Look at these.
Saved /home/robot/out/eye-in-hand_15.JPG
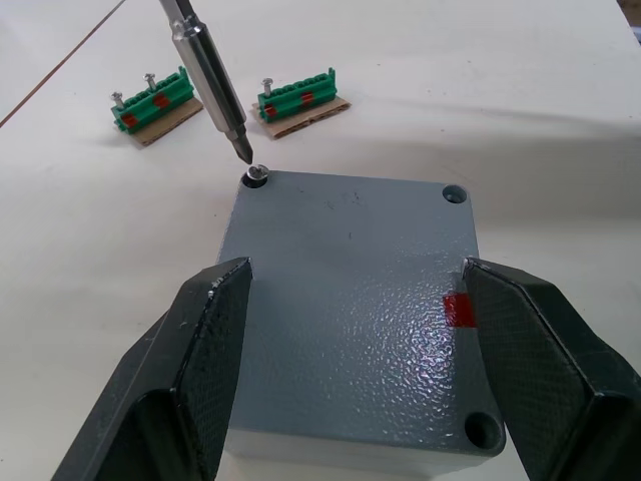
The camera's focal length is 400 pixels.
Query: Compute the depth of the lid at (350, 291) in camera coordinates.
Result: About 9.4cm
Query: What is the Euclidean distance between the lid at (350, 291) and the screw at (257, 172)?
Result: About 4.5cm
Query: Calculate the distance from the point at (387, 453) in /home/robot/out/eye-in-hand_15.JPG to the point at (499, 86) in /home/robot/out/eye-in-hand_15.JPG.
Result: About 23.5cm
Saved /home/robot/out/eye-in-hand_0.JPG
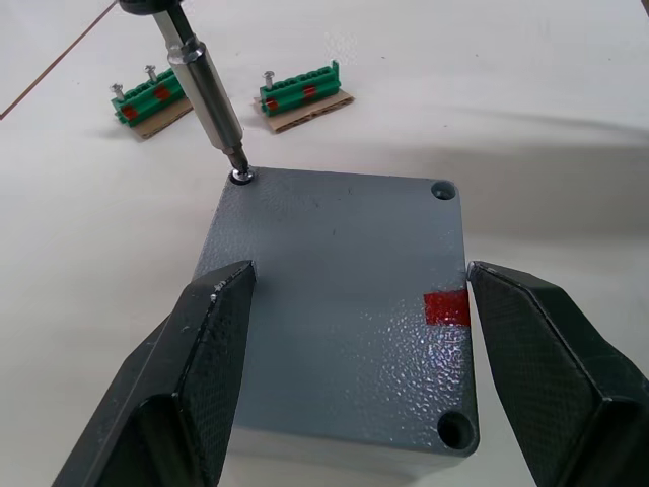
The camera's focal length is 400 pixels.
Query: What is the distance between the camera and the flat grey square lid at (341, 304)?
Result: About 9.4cm
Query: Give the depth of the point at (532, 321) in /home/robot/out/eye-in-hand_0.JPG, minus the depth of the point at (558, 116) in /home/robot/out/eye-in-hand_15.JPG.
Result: -16.1cm
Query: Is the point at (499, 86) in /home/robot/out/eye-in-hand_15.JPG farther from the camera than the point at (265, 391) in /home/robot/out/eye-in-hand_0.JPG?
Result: Yep
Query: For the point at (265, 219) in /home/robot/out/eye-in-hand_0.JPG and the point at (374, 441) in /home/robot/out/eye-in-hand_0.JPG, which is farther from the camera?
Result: The point at (265, 219) in /home/robot/out/eye-in-hand_0.JPG
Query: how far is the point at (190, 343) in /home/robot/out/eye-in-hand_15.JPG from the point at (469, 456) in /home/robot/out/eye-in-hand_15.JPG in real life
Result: About 6.0cm
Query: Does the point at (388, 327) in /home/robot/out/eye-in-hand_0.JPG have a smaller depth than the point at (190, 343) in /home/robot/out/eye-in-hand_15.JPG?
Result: Nope
